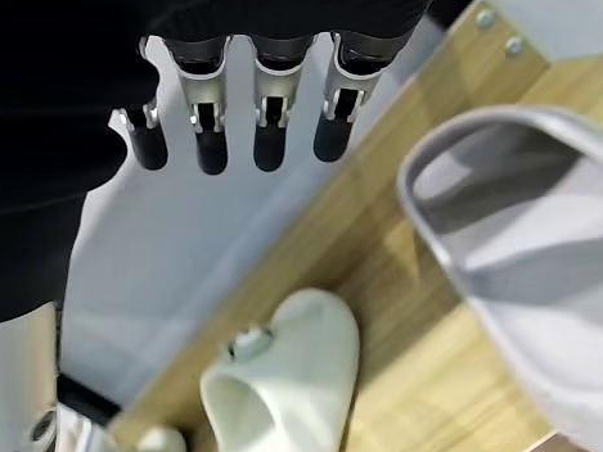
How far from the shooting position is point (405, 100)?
360 mm

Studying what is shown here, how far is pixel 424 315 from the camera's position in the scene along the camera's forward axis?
0.997ft

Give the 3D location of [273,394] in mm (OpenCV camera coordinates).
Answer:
(-22, 129, 307)

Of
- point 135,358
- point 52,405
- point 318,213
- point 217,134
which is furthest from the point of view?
point 135,358

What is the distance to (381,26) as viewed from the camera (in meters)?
0.086

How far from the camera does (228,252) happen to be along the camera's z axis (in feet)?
1.637

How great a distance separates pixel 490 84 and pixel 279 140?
0.817 feet

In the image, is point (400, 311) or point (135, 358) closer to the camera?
point (400, 311)

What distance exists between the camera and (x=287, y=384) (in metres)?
0.311

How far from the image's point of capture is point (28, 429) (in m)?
0.073

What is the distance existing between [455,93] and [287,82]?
255 mm

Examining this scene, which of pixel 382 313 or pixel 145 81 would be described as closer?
pixel 145 81

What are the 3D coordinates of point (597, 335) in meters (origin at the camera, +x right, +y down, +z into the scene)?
(0.116, 0.044, 0.177)

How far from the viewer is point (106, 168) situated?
0.060 metres

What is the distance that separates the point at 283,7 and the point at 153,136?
0.098 meters

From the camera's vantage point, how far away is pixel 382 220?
1.339 ft

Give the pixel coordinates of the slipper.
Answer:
(552, 294)

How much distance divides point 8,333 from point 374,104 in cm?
36.4
